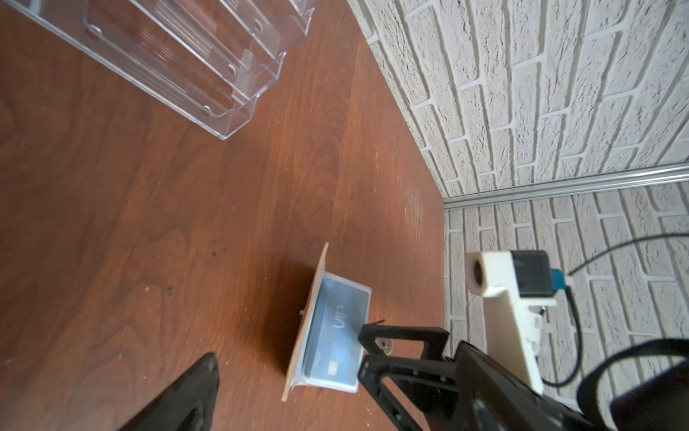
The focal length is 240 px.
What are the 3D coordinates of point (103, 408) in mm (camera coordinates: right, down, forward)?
(-122, 90, 124)

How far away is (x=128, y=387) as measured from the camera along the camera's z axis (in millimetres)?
133

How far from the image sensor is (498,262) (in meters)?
0.17

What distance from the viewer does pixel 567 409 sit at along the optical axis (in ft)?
0.55

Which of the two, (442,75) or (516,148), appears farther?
(516,148)

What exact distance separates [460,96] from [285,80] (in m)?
0.42

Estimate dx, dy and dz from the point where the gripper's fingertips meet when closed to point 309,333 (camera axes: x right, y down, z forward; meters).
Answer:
(-0.028, 0.048, 0.132)

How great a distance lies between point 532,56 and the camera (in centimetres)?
42.3

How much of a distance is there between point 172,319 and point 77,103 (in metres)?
0.12

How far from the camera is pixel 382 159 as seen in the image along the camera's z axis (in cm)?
43.9

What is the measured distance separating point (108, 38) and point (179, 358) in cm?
18.4

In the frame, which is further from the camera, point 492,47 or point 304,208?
point 492,47

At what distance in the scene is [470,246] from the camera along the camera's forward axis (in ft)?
2.59

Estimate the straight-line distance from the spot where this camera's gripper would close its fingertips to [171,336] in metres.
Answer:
0.12

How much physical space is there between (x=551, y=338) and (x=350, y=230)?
64.9cm

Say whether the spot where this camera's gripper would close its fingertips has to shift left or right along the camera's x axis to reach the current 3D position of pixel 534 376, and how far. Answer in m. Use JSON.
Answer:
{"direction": "right", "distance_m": 0.124}

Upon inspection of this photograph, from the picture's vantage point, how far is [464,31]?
1.323ft

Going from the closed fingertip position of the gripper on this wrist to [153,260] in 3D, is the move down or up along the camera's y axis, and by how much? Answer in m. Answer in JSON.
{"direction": "up", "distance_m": 0.029}

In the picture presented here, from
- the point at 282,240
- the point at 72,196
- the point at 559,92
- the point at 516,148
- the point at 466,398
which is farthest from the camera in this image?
the point at 516,148

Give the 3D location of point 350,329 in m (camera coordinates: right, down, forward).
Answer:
(0.012, 0.105, 0.252)

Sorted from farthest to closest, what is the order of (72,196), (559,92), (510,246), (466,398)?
(510,246) > (559,92) > (72,196) > (466,398)

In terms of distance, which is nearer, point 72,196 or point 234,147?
point 72,196

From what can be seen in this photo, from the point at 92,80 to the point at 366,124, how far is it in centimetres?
33.3

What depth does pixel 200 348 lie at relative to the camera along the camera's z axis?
16.4 centimetres

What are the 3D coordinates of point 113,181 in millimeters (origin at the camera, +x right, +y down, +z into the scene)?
(-127, -22, 136)

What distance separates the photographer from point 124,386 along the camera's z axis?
13.1 centimetres

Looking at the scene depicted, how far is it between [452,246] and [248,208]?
2.541ft
